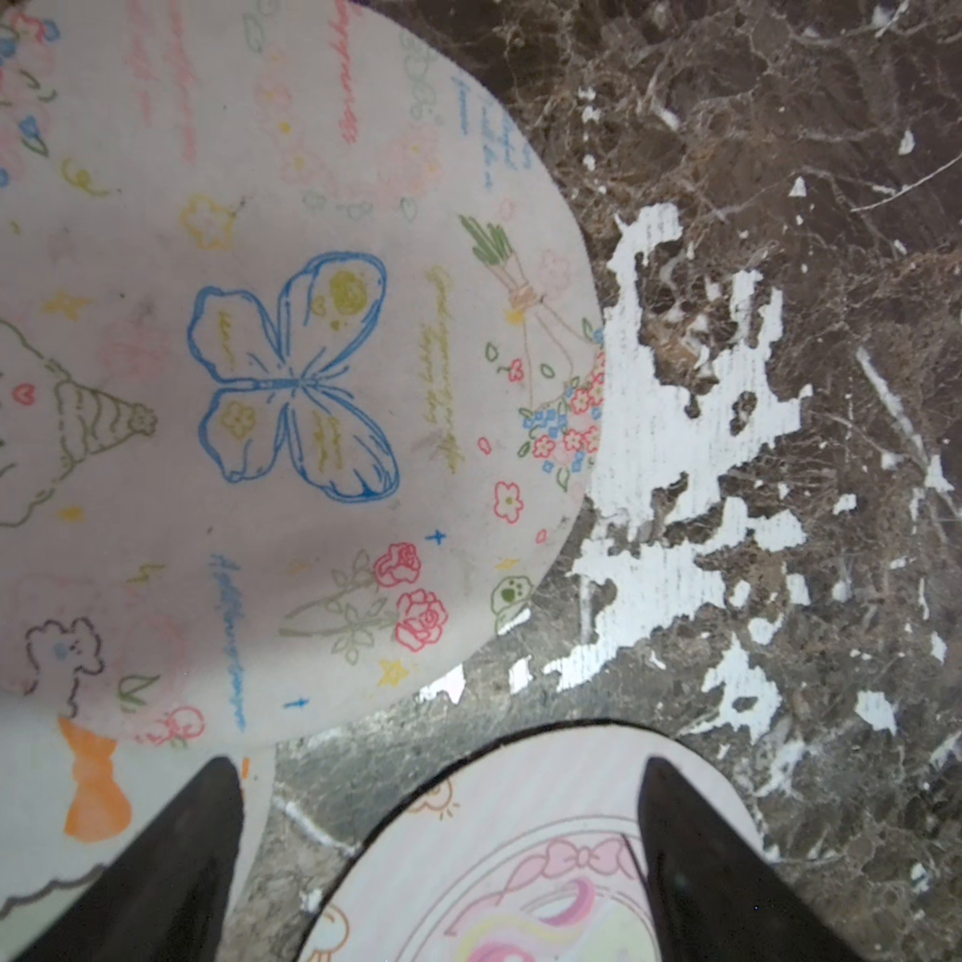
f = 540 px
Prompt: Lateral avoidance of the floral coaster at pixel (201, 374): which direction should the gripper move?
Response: Right.

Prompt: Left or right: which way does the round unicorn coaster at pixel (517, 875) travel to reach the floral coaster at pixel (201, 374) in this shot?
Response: Left.

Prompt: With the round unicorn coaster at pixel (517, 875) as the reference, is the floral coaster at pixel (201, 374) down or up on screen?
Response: Up.

